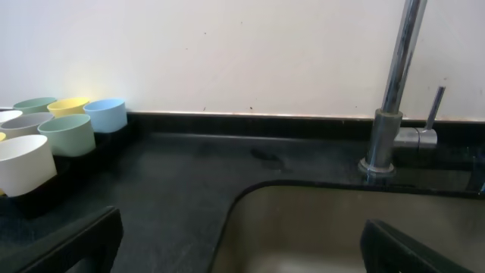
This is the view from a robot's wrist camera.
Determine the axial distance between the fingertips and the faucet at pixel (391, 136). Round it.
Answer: Around 10 inches.
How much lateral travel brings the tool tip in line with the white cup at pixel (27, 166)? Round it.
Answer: Left by 11 inches.
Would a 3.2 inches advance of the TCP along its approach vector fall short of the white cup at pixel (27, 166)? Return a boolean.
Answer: True
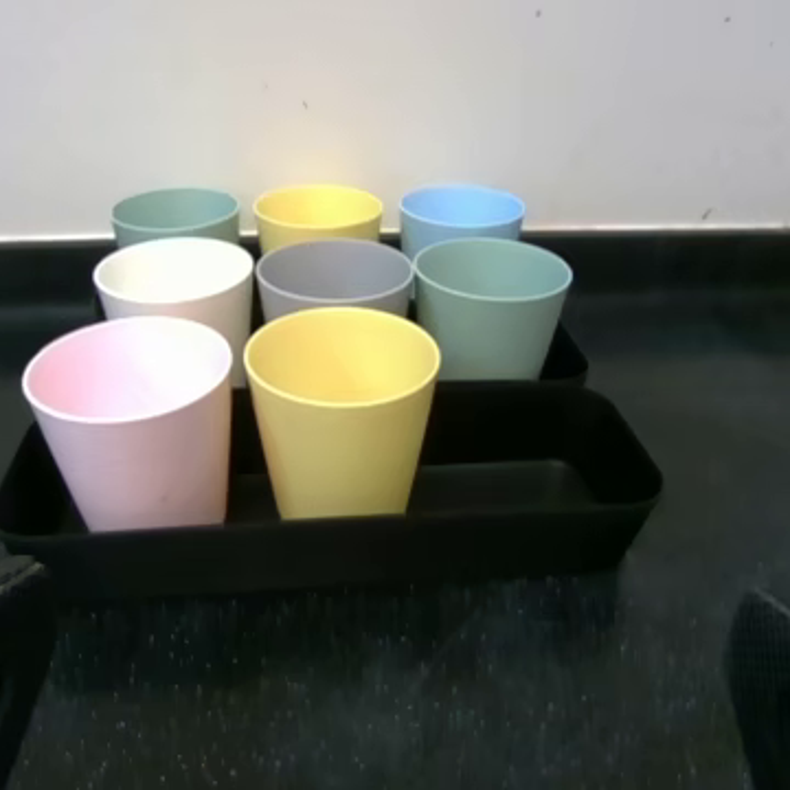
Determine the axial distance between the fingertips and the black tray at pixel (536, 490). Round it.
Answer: Around 9 inches.
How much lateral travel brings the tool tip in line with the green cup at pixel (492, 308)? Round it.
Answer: Right by 2 inches.
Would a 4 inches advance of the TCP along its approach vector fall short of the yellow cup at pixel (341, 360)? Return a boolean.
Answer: True
